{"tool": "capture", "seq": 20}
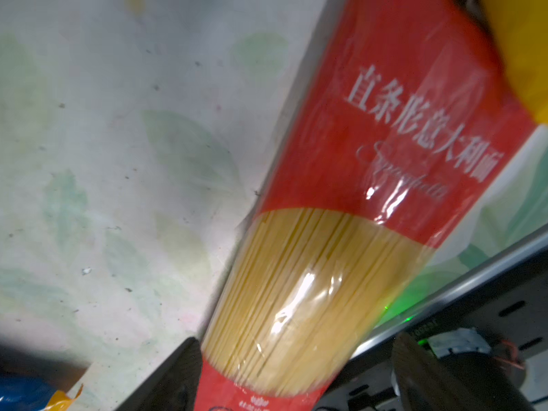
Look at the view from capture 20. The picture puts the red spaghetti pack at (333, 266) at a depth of 10 cm.
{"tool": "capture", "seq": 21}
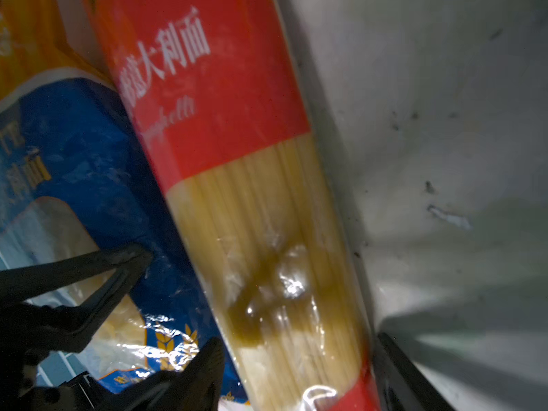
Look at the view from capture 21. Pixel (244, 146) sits 7 cm from the camera.
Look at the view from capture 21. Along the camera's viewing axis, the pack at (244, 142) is 7 cm out.
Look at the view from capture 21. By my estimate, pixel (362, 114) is 7 cm from the camera.
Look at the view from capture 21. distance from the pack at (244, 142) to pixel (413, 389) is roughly 8 cm
